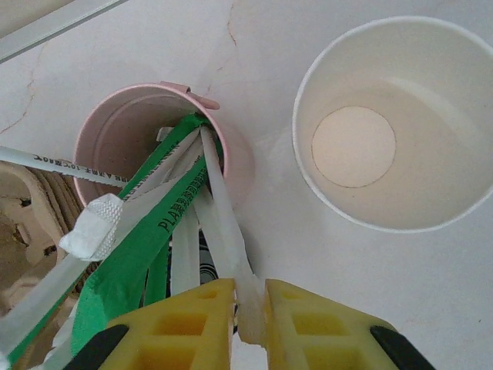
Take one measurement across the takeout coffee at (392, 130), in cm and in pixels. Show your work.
Physical size: about 8.7 cm
Opposite edges: (392, 18), (392, 231)
Size in the image = 231 - 18 = 213 px
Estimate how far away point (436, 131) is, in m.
0.165
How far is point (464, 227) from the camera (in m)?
0.249
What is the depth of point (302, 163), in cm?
13.0
